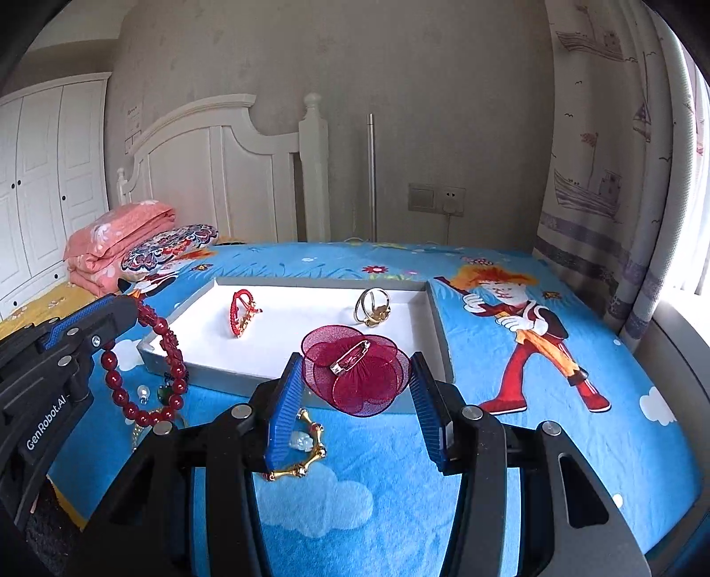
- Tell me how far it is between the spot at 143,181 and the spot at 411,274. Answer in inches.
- 63.0in
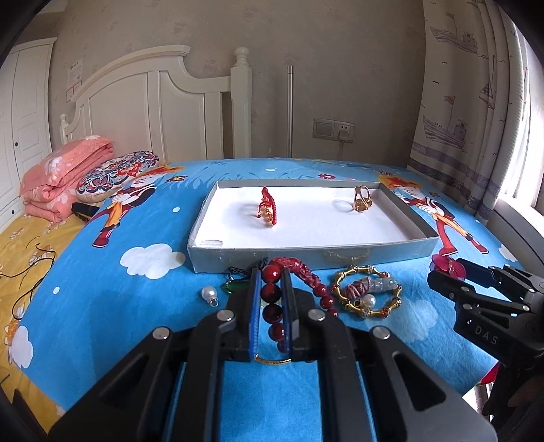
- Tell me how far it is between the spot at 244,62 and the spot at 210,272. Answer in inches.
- 32.8in
